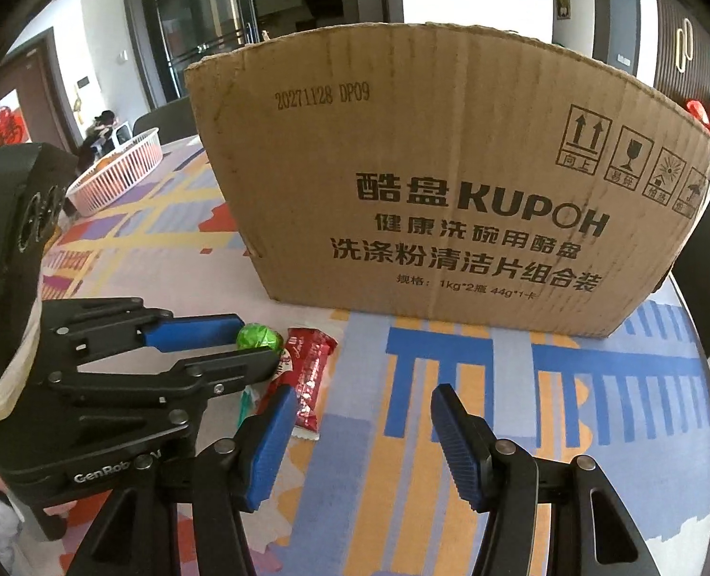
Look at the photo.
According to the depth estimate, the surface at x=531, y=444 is 11.3cm from the camera.
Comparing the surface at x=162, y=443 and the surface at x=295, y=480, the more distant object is the surface at x=295, y=480.
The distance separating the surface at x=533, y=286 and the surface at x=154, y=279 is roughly 28.9cm.
